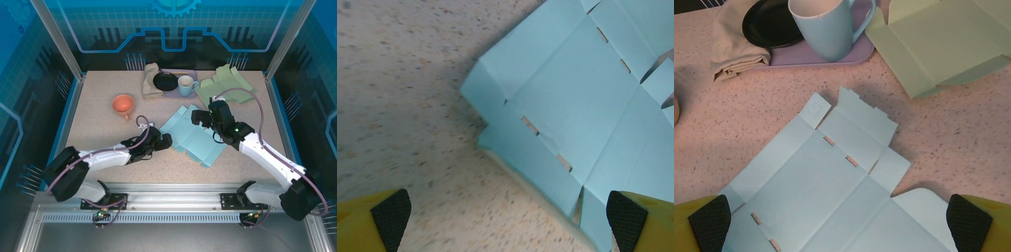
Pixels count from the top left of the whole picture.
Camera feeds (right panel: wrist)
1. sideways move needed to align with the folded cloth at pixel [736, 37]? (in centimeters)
left by 19.3 cm
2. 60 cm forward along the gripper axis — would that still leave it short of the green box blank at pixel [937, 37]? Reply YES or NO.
NO
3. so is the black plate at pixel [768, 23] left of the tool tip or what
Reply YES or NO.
YES
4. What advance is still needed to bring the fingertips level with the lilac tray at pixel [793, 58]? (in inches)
13.6 in
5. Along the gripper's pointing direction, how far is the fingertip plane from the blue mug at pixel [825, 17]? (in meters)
0.248 m
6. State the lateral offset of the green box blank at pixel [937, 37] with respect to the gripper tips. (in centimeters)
right by 15.5 cm
